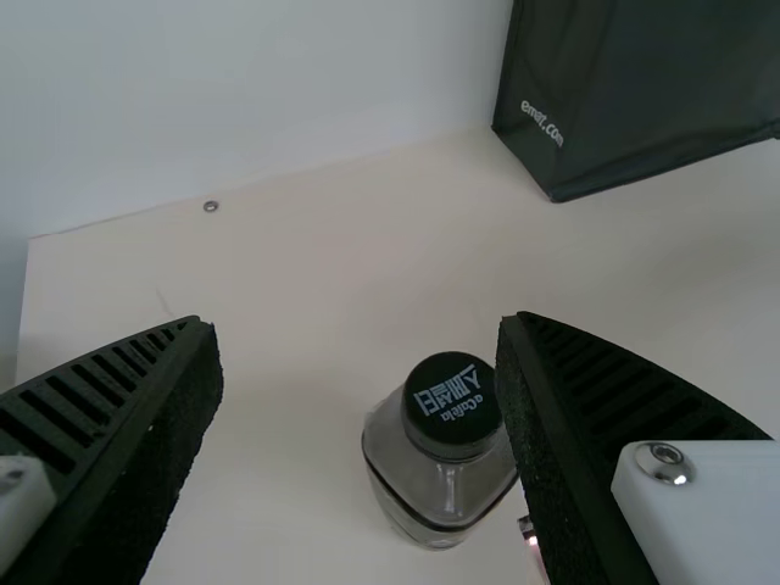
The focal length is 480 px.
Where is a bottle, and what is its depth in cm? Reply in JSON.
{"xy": [436, 451], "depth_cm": 17.2}
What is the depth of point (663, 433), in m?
0.078
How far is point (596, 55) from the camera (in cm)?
35.7
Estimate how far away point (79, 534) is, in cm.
6.2
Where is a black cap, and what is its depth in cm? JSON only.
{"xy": [451, 414], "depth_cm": 17.4}
